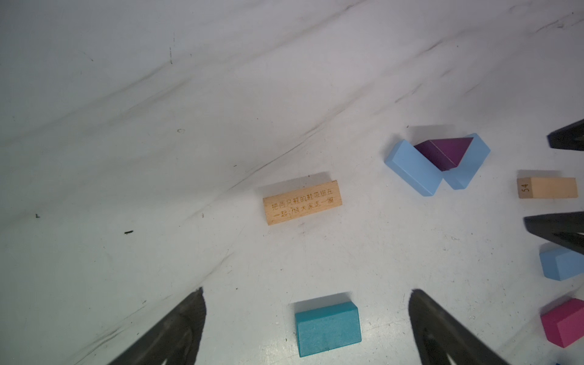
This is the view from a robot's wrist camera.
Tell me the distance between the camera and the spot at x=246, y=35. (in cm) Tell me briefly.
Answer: The scene depth at the spot at x=246, y=35 is 21.1 cm.
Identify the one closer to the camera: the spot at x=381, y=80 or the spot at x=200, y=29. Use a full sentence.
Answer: Checking the spot at x=381, y=80 against the spot at x=200, y=29, the one with less depth is the spot at x=200, y=29.
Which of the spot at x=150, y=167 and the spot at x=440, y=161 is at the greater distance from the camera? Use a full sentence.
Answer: Checking the spot at x=150, y=167 against the spot at x=440, y=161, the farther from the camera turns out to be the spot at x=440, y=161.
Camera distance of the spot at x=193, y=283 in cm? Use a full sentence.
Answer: From the viewpoint of this photo, the spot at x=193, y=283 is 18.1 cm away.
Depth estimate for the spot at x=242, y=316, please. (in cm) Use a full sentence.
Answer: Relative to the camera, the spot at x=242, y=316 sits at a depth of 18.7 cm.
